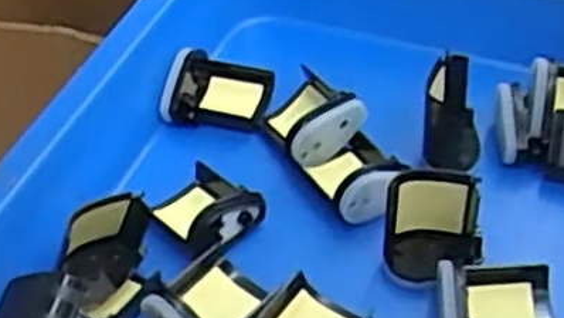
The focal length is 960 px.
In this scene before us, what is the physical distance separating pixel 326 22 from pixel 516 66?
93mm

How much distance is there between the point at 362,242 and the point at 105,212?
0.328 feet

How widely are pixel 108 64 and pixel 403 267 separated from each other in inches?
5.89

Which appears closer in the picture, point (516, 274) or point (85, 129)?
point (516, 274)

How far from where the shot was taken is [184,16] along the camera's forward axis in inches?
17.49

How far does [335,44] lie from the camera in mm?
470

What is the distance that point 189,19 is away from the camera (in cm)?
44.6

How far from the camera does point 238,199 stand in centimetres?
36.7

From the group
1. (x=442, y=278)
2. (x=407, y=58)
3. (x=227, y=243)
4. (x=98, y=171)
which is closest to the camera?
(x=442, y=278)

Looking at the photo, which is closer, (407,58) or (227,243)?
(227,243)

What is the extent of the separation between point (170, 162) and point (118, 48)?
5.3 centimetres

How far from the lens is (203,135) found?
41.9cm

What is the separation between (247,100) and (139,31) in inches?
2.26

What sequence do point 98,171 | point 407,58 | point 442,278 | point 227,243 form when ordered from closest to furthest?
point 442,278, point 227,243, point 98,171, point 407,58

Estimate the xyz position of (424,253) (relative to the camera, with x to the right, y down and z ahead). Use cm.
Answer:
(5.2, 3.5, 35.4)

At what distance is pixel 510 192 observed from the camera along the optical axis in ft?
1.31

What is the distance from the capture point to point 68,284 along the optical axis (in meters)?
0.33

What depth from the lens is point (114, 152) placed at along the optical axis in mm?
414

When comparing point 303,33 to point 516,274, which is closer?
point 516,274

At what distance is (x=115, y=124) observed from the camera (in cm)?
41.9

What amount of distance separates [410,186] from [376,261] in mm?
34

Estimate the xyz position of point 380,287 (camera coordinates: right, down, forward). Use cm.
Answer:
(3.6, 4.7, 35.3)

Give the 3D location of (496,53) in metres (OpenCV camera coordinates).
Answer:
(0.098, -0.048, 0.440)
